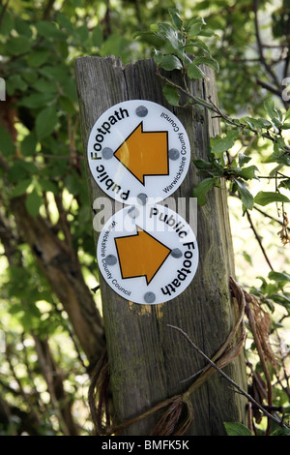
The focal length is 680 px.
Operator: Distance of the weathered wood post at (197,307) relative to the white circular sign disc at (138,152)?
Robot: ~12 centimetres.
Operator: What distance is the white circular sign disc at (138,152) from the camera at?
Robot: ~49 centimetres.
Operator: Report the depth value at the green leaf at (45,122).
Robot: ~66 centimetres.
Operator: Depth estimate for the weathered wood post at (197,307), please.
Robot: ~50 centimetres.
